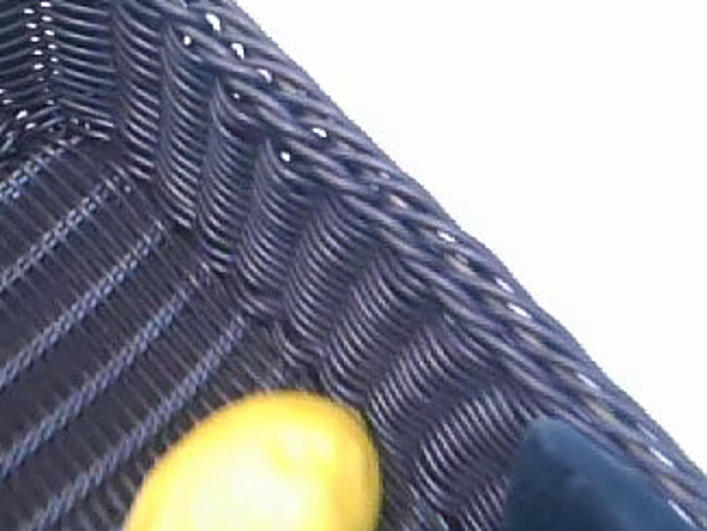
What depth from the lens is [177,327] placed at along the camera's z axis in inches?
13.15

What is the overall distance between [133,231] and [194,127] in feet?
0.181

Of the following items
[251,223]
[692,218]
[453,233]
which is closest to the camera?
[453,233]

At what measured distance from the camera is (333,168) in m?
0.266

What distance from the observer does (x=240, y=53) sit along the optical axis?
270mm

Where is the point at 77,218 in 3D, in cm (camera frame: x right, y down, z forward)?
(-9.0, -1.5, 34.2)

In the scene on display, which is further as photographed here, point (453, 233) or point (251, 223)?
point (251, 223)

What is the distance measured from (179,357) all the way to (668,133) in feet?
0.580

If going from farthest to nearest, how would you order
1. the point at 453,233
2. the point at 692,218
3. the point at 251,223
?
1. the point at 692,218
2. the point at 251,223
3. the point at 453,233

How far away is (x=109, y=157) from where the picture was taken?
1.135 ft

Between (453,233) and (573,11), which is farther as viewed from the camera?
(573,11)

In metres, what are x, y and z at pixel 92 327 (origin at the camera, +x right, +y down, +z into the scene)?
(-0.083, 0.020, 0.334)

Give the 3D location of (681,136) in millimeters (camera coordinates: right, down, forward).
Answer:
(107, -42, 366)

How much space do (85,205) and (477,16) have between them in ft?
0.485

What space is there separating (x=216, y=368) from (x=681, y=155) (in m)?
0.168

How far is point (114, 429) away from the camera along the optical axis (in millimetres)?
326

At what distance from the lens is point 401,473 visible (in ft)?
1.043

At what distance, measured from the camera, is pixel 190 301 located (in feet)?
1.103

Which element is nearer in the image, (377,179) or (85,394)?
(377,179)

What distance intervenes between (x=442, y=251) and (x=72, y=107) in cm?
14.9

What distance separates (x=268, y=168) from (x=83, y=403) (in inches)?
4.05

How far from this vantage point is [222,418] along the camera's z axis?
0.292 metres

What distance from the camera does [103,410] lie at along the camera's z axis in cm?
32.7
